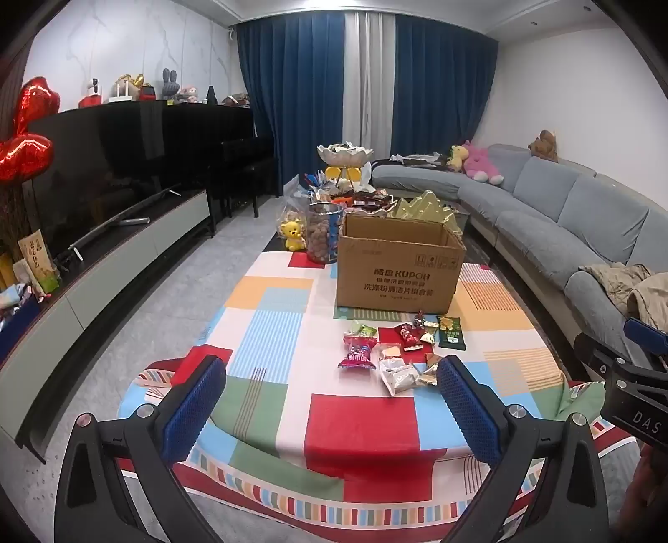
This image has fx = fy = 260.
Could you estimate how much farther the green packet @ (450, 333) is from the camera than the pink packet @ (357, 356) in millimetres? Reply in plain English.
The green packet @ (450, 333) is more remote from the camera than the pink packet @ (357, 356) by 60 mm.
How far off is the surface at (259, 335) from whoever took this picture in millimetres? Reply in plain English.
Along the camera's viewing axis, the surface at (259, 335) is 457 mm out.
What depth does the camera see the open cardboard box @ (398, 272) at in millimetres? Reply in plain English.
The range from the camera to the open cardboard box @ (398, 272) is 458 mm.
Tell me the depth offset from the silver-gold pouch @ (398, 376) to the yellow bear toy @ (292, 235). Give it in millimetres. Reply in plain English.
Relative to the silver-gold pouch @ (398, 376), the yellow bear toy @ (292, 235) is further back by 370 mm.
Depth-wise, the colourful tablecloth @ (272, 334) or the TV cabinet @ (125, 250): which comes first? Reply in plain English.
Of the TV cabinet @ (125, 250) and the colourful tablecloth @ (272, 334), the one nearer the lens is the colourful tablecloth.
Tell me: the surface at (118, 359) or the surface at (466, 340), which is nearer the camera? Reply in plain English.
The surface at (118, 359) and the surface at (466, 340) differ in depth, and the closer of them is the surface at (466, 340).
